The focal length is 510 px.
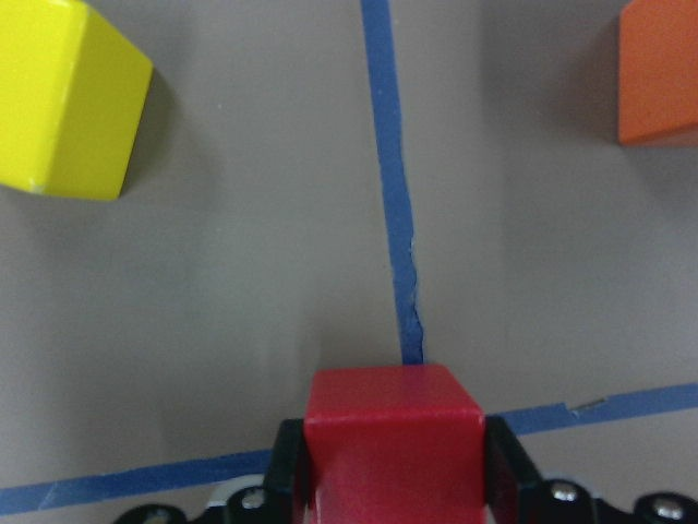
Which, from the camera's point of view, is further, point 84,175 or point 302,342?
point 302,342

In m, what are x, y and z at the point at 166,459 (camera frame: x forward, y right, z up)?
(0.185, -0.068, -0.071)

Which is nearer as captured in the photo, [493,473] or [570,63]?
[493,473]

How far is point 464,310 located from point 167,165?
0.387ft

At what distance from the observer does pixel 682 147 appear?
18.5cm

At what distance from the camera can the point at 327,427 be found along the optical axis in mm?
137

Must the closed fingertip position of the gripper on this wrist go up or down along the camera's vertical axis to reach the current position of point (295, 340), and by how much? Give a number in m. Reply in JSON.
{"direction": "up", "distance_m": 0.030}

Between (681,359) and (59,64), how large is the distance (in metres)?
0.226

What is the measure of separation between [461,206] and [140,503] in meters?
0.160

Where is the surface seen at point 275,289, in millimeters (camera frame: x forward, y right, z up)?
(182, -28, -9)

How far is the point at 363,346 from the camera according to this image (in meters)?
0.185

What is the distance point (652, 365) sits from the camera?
0.191m

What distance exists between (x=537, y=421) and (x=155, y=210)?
16.0 cm

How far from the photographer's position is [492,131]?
0.596 feet

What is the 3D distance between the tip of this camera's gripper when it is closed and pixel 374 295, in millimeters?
52

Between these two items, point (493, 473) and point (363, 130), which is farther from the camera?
point (363, 130)

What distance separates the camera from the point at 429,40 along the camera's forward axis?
0.178m

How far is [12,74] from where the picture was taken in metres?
0.125

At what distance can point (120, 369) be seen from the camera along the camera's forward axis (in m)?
0.182

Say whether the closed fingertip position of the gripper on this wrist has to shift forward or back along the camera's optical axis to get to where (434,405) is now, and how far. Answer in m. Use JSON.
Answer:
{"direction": "back", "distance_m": 0.020}

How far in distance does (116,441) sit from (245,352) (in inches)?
2.26

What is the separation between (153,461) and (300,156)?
4.83 inches

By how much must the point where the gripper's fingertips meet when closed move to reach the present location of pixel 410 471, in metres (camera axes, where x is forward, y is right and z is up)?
(-0.023, 0.003, 0.001)

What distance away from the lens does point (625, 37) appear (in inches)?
6.82

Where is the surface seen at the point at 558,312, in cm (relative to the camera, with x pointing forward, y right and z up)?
(18.8, 7.7, -1.8)
